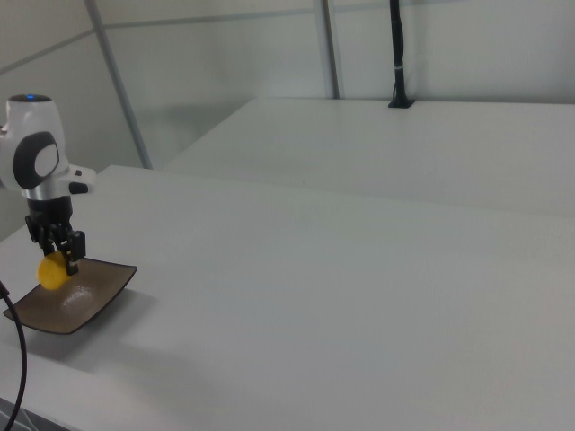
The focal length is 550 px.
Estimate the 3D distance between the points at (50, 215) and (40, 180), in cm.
12.7
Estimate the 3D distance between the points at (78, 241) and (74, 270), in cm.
7.8
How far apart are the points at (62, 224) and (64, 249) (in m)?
0.053
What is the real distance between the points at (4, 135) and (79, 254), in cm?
28.7
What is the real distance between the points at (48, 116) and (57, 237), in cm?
24.4
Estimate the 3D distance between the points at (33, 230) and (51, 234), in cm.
7.2
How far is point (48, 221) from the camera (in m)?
1.011
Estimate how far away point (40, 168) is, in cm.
88.5
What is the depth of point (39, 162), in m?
0.880
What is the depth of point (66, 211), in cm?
102.6
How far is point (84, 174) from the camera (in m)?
1.017
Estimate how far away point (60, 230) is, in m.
1.033
